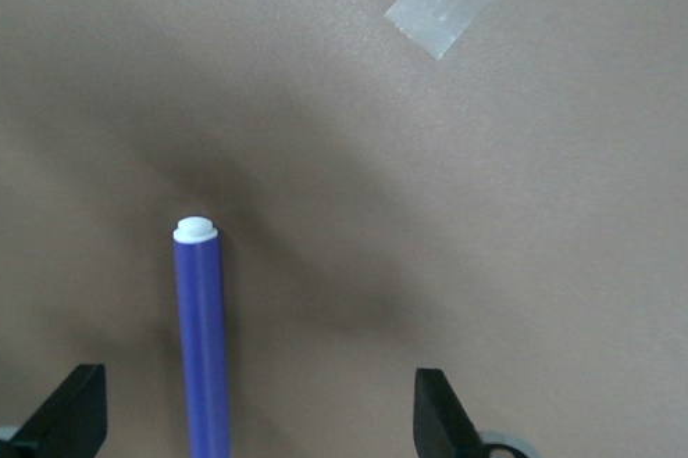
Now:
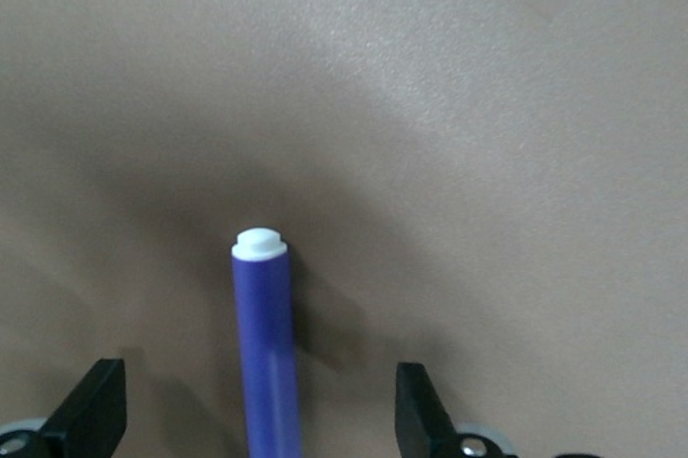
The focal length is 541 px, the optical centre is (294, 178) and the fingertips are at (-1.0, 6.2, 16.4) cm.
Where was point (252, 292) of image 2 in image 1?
[188, 270]
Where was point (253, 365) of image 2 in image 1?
[189, 339]
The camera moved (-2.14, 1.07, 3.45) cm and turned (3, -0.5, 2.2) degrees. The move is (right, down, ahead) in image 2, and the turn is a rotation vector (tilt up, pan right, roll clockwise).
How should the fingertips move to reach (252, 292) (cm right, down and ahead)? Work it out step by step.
Match in image 1: (188, 270)
Lens distortion: small
Without the rotation = (188, 270) rotated by (-3, 0.5, -2.2) degrees = (196, 303)
Shift in x = 196 − 252 = -56 px
Pixels from centre = 196 − 294 = -98 px
Depth = (focal length × move right − pixels from centre × move ahead) ÷ shift = (541 × (-2.14) − (-98) × 3.45) ÷ (-56) = (-1157.74 − (-338.1)) ÷ (-56) = -819.64 ÷ (-56) = 14.6 cm
Right of the camera = (x − centre x) × depth ÷ focal length = (252 − 294) × 14.6 ÷ 541 = -1.1 cm
Down from the camera = (y − centre y) × depth ÷ focal length = (292 − 178) × 14.6 ÷ 541 = 3.1 cm
From the fingertips = (right, down, depth) − fingertips = (-1.1, 3.1, 14.6) − (-1.0, 6.2, 16.4) = (-0.1, -3.1, -1.8) cm
Would closing now pinch that exact spot? no
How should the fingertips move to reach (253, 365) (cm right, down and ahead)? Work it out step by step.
Match in image 1: (189, 339)
Lens distortion: small
Without the rotation = (189, 339) rotated by (-3, 0.5, -2.2) degrees = (199, 374)
Shift in x = 199 − 253 = -54 px
Pixels from centre = 199 − 294 = -95 px
Depth = (focal length × move right − pixels from centre × move ahead) ÷ shift = (541 × (-2.14) − (-95) × 3.45) ÷ (-54) = (-1157.74 − (-327.75)) ÷ (-54) = -829.99 ÷ (-54) = 15.4 cm
Right of the camera = (x − centre x) × depth ÷ focal length = (253 − 294) × 15.4 ÷ 541 = -1.2 cm
Down from the camera = (y − centre y) × depth ÷ focal length = (365 − 178) × 15.4 ÷ 541 = 5.3 cm
From the fingertips = (right, down, depth) − fingertips = (-1.2, 5.3, 15.4) − (-1.0, 6.2, 16.4) = (-0.2, -0.9, -1.0) cm
Would closing now pinch that exact spot? yes
